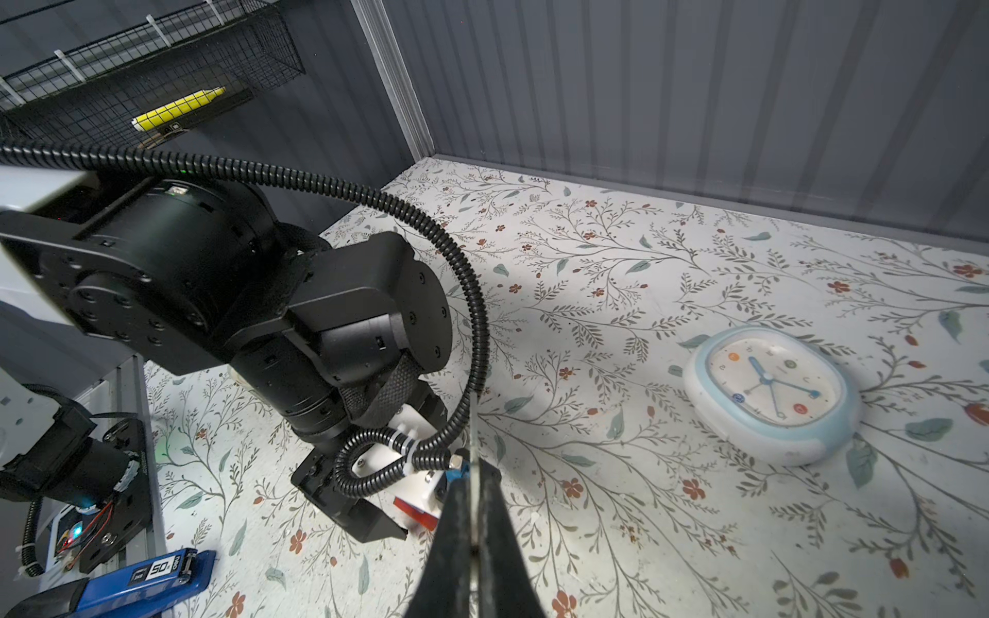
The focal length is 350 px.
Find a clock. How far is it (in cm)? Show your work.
Location: (770, 395)
Endpoints: (741, 449), (802, 342)
Size in pixels = sqrt((802 - 741)^2 + (449 - 342)^2) = 123 px
True size ≈ 10.1 cm
Distance = focal length * true size / size in pixels = 350 * 10.1 / 123 = 28.7 cm
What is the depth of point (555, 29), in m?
0.51
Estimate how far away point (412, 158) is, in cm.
92.5
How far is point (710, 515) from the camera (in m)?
0.26
